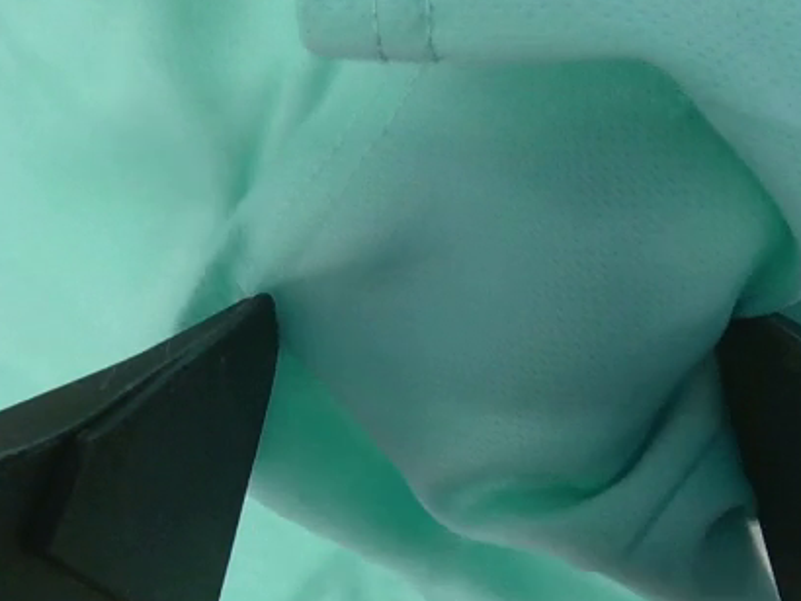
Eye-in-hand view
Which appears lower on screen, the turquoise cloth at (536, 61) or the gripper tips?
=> the gripper tips
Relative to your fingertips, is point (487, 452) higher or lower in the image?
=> lower
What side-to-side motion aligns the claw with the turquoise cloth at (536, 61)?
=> 0.6 cm right
